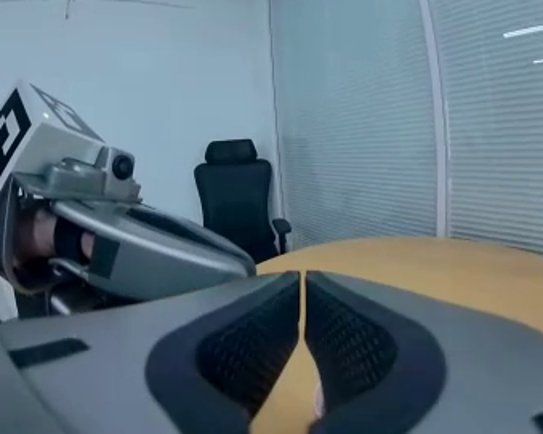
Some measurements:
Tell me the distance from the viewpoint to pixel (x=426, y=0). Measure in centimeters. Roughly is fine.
Roughly 52 cm from the viewpoint.

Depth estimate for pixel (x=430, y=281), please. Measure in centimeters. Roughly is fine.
The camera is 55 cm from pixel (x=430, y=281).

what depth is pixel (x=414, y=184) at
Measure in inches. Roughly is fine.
33 in.

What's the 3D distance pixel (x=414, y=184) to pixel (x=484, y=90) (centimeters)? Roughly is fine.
About 43 cm, straight-line.

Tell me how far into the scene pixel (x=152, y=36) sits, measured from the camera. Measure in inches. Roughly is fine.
49 in.

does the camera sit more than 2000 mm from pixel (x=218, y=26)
No.

